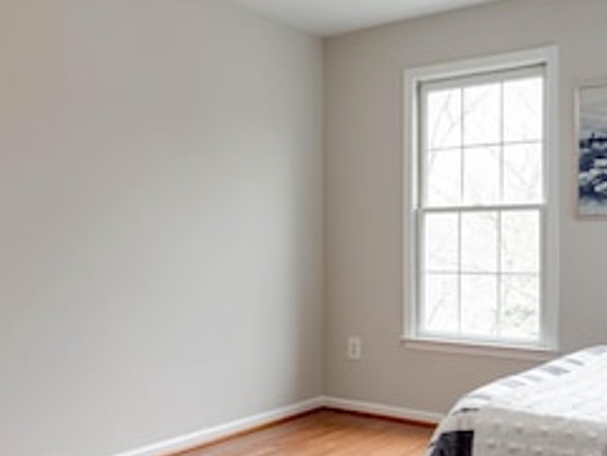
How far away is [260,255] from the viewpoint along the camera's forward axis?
435 cm

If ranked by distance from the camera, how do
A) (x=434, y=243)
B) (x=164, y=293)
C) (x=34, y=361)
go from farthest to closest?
(x=434, y=243) > (x=164, y=293) > (x=34, y=361)

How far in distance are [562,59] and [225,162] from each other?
1.94m

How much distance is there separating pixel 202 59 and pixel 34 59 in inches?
41.3

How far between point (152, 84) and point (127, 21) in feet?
1.07

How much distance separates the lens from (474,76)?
4.30 meters

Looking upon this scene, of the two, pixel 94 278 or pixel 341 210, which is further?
pixel 341 210

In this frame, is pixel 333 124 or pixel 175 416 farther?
pixel 333 124

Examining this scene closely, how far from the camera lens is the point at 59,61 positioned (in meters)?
3.29

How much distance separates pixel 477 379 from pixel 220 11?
257cm

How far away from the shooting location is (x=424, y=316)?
14.6 ft

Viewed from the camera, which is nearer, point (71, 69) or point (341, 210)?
point (71, 69)

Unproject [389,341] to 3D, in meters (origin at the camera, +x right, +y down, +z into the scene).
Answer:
(0.54, 0.72, 4.52)

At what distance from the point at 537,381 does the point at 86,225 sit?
213 cm

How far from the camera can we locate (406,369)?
4.43m

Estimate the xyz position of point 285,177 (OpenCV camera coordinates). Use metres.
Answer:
(-0.11, -0.31, 4.54)

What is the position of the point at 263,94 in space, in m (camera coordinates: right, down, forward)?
(-0.24, -0.81, 4.39)

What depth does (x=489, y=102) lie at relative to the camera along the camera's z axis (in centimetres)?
427

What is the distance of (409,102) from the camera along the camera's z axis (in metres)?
4.48

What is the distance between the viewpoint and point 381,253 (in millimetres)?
4587

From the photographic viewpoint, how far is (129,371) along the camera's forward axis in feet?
11.7

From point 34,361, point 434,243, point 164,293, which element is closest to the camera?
point 34,361

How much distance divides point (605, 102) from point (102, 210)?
2.61m
